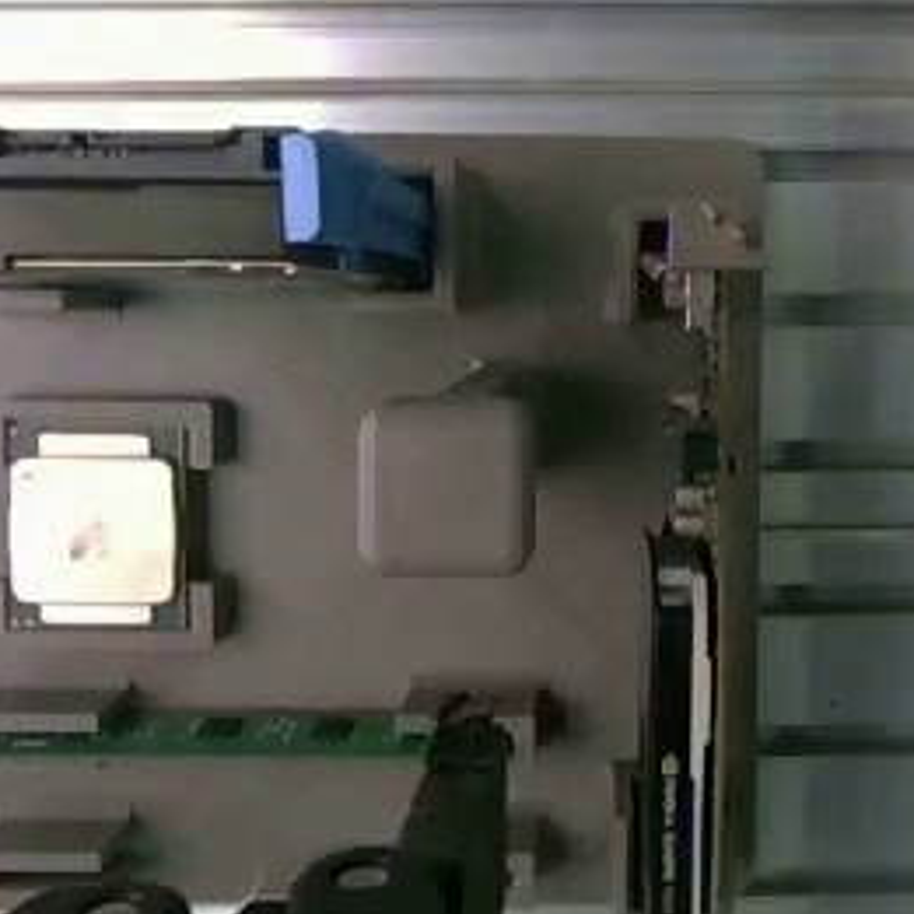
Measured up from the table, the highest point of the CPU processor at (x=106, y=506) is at one inch.
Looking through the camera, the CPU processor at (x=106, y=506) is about fourteen inches away.
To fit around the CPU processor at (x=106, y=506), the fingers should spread two inches.
